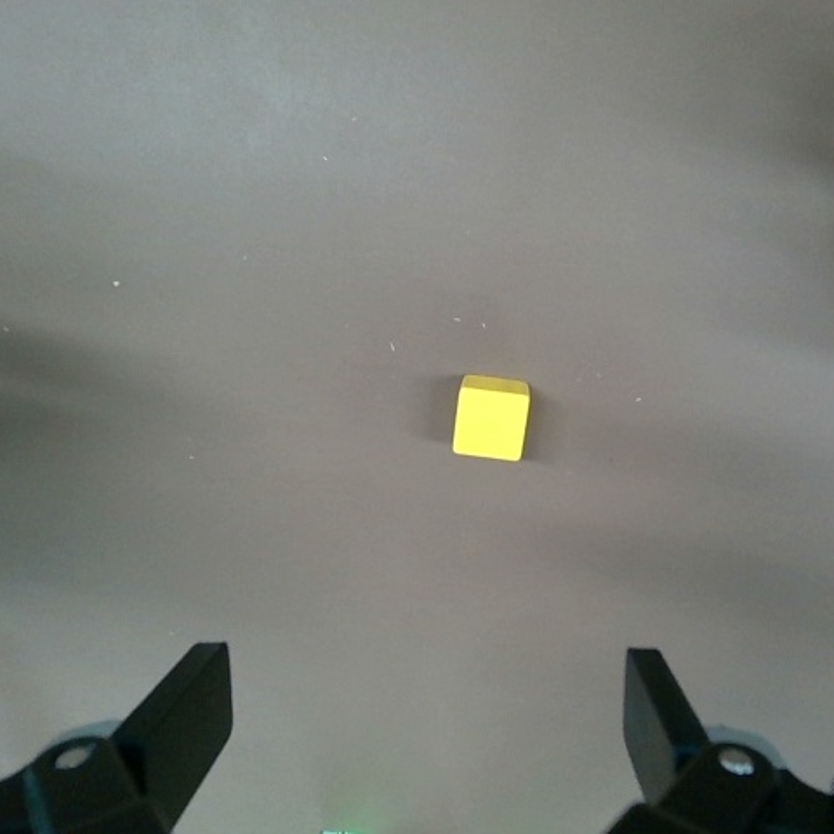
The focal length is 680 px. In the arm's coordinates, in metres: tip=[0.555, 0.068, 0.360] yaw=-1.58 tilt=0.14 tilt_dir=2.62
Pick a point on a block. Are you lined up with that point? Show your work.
Block: at (492, 416)
Where the gripper would land: (488, 399)
Error right in the image ≈ 0.003 m
Error up in the image ≈ -0.012 m
Image right, in the arm's axes = (cos(yaw), sin(yaw)) = (cos(-1.58), sin(-1.58)) = (-0.009, -1.000)
Image up, in the arm's axes = (-sin(yaw), cos(yaw)) = (1.000, -0.009)
Move = error right · image right + error up · image up = 0.003 · (-0.009, -1.000) + (-0.012) · (1.000, -0.009) = (-0.012, -0.003) m
Goal = tip + move = (0.555, 0.068) + (-0.012, -0.003) = (0.543, 0.065) m
Length of the move = √((-0.012)² + (-0.003)²) = 0.012 m
Lined up (within 0.02 m)? 0.012 < 0.02, so yes
